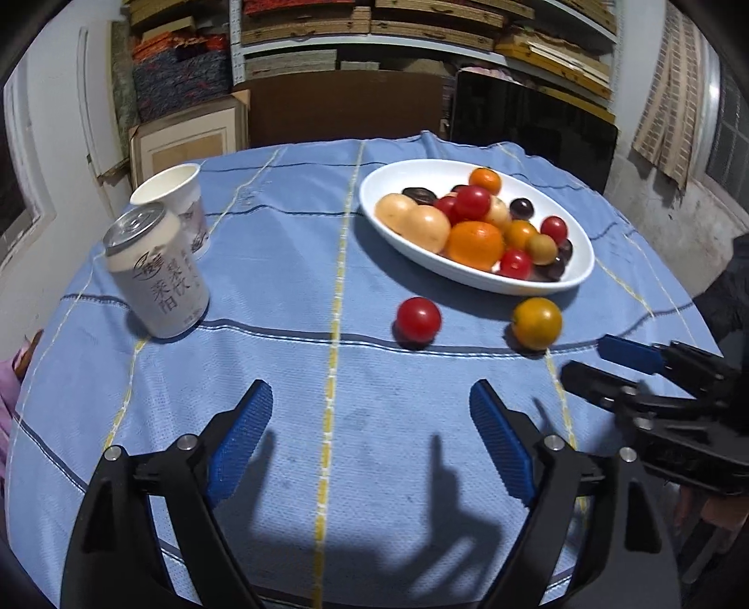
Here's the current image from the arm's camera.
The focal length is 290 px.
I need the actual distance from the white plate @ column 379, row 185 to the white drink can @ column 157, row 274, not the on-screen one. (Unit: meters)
0.236m
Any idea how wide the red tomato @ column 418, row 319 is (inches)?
1.1in
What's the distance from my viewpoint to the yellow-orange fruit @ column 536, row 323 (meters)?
0.170m
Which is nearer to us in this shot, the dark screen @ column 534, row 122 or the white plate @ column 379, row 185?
The white plate
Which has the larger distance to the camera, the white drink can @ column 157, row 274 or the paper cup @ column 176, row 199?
The paper cup
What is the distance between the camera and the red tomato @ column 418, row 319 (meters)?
0.175m
